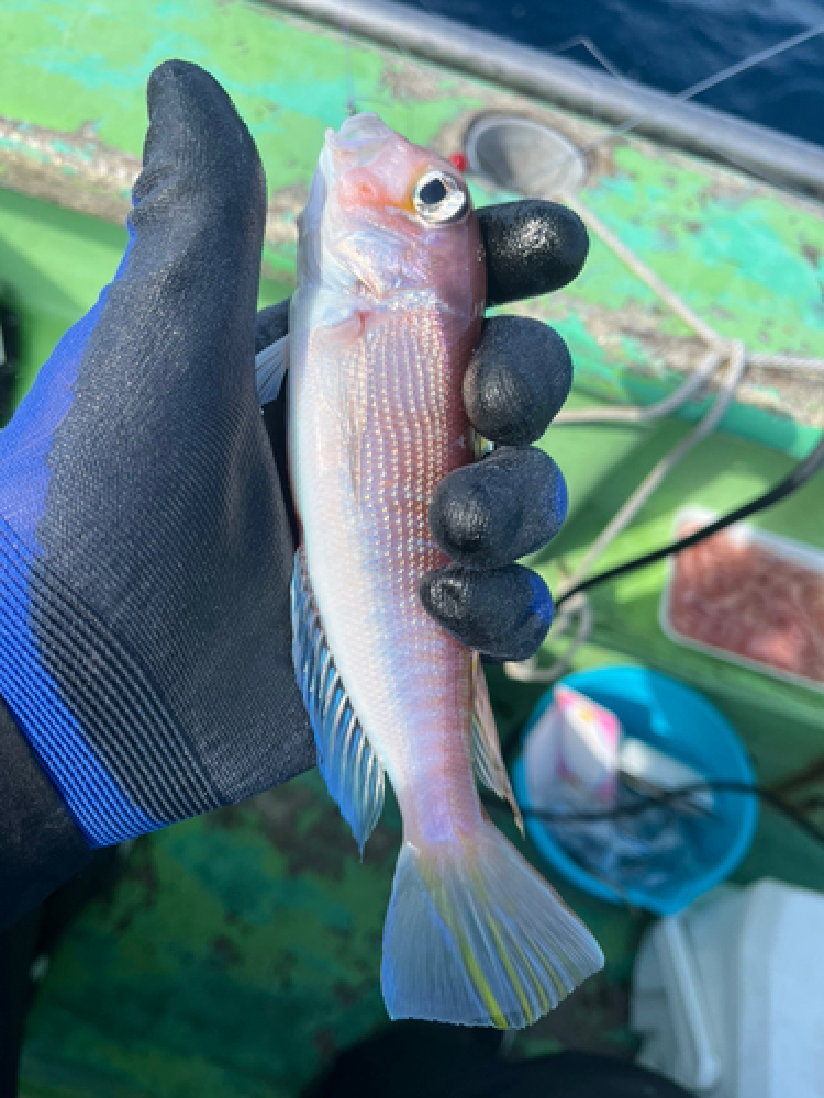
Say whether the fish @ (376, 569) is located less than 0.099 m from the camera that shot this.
no
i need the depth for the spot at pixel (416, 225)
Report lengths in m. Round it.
0.25
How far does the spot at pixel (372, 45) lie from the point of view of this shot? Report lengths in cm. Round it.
35
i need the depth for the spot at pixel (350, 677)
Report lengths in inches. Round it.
10
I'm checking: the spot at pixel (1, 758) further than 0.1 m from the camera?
yes
